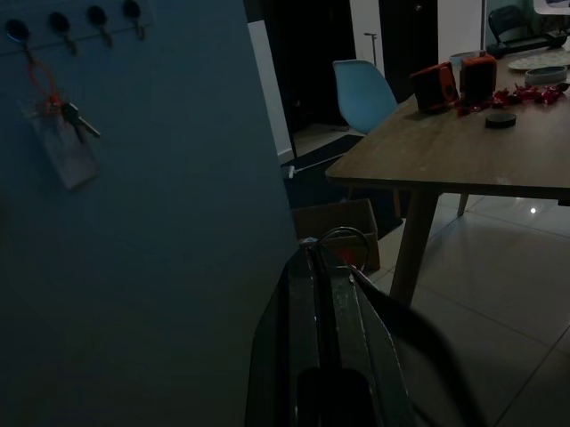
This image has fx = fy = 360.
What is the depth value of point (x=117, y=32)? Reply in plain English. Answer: From the viewpoint of this photo, point (x=117, y=32) is 42.7 centimeters away.
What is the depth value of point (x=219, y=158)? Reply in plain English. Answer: From the viewpoint of this photo, point (x=219, y=158) is 56.3 centimeters away.
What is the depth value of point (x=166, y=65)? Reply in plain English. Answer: From the viewpoint of this photo, point (x=166, y=65) is 47.3 centimeters away.
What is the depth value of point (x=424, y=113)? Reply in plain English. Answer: From the viewpoint of this photo, point (x=424, y=113) is 78.9 centimeters away.
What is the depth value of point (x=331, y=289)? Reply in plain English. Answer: From the viewpoint of this photo, point (x=331, y=289) is 8.3 centimeters away.
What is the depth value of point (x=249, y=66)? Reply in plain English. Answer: From the viewpoint of this photo, point (x=249, y=66) is 55.1 centimeters away.
